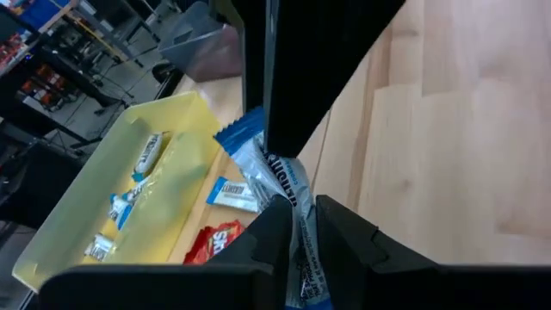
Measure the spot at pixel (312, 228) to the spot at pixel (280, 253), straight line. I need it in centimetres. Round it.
4 centimetres
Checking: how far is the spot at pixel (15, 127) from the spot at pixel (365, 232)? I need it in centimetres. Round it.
324 centimetres
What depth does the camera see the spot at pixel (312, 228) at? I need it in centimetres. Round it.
10 centimetres
